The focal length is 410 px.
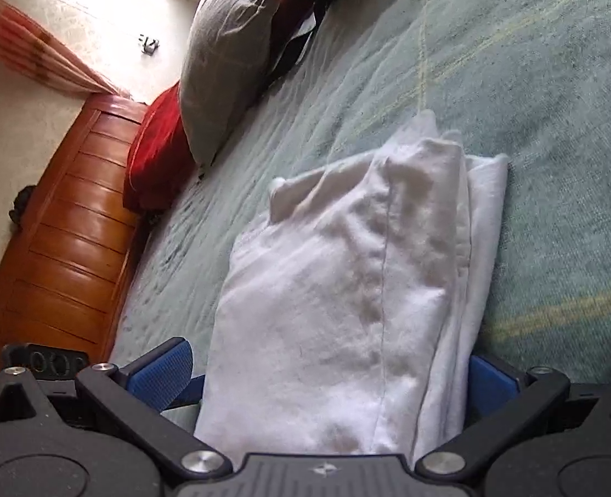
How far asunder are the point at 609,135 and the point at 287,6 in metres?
0.669

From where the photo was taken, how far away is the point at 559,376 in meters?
0.080

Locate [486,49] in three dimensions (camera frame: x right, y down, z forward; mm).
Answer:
(93, -104, 180)

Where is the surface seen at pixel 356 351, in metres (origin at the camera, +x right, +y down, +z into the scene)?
(0.021, 0.043, 0.165)

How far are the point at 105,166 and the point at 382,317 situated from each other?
1.725 m

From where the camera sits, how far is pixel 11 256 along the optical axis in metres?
1.283

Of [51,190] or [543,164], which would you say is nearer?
[543,164]

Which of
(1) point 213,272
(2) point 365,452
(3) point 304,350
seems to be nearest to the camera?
(2) point 365,452

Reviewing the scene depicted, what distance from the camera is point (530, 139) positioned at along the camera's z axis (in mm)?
142

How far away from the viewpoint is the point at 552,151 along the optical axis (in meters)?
0.131

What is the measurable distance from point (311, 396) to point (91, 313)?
143.1cm

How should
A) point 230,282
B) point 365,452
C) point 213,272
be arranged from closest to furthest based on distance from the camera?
point 365,452 → point 230,282 → point 213,272

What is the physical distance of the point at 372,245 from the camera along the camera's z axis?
0.555 feet

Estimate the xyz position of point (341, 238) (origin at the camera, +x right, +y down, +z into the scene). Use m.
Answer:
(0.017, -0.005, 0.195)

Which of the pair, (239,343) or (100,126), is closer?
(239,343)

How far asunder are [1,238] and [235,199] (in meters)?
1.392

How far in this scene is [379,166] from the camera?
179 millimetres

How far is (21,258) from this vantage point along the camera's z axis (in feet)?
4.259

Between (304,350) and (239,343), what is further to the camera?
(239,343)

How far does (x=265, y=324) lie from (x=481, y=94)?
0.560 ft

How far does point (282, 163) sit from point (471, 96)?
0.232m

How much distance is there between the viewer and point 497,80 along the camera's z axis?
0.166m

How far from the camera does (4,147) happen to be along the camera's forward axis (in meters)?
1.415
